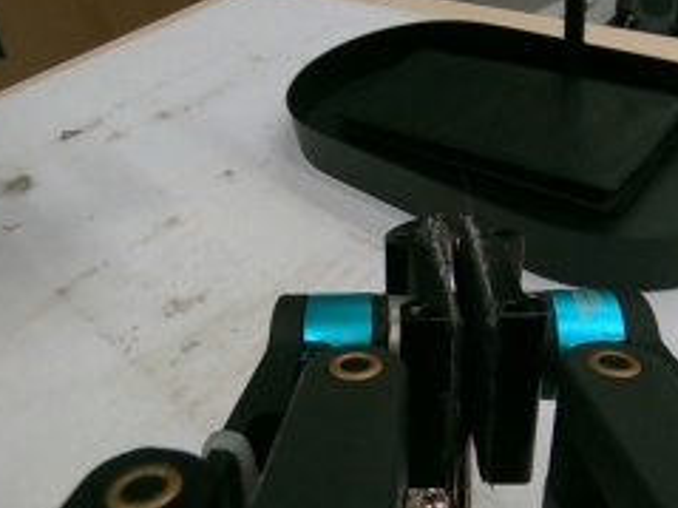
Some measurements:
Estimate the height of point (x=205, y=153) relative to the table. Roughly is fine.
Measured up from the table, point (x=205, y=153) is at 0 cm.
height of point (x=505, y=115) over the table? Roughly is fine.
Relative to the table, the height of point (x=505, y=115) is 2 cm.
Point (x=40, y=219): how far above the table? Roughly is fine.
Measured up from the table, point (x=40, y=219) is at 0 cm.
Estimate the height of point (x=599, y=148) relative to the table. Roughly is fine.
Measured up from the table, point (x=599, y=148) is at 2 cm.
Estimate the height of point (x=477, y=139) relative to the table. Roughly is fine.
Point (x=477, y=139) is 2 cm above the table.
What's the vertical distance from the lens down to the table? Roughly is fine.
The camera is 19 cm above the table.
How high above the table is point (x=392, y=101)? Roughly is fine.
Point (x=392, y=101) is 2 cm above the table.
